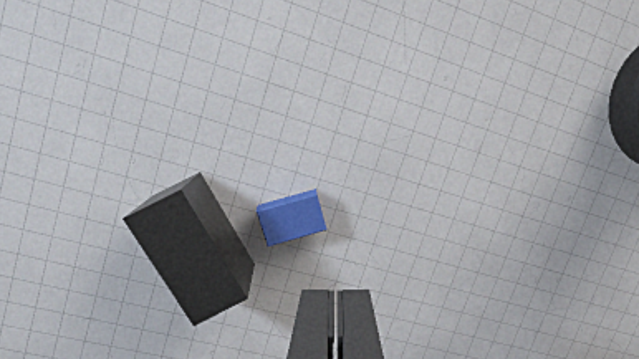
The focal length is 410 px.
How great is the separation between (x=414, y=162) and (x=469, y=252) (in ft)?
0.235

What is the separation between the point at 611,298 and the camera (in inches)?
11.02

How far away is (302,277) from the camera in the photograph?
0.853 feet

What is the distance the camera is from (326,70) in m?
0.235

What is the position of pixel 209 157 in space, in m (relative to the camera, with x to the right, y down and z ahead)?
(-0.062, -0.012, 0.241)

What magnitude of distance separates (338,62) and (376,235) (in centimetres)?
10.8

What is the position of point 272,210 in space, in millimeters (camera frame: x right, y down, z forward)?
(-26, 18, 236)

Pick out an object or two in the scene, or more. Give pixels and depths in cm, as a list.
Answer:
- block (290, 217): 23.7 cm

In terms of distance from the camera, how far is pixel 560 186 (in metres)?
0.260

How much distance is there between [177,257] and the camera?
0.207m

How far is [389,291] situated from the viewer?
0.266 metres

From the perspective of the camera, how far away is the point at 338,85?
237mm

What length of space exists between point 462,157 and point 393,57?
0.076 m

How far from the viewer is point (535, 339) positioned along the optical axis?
0.282m
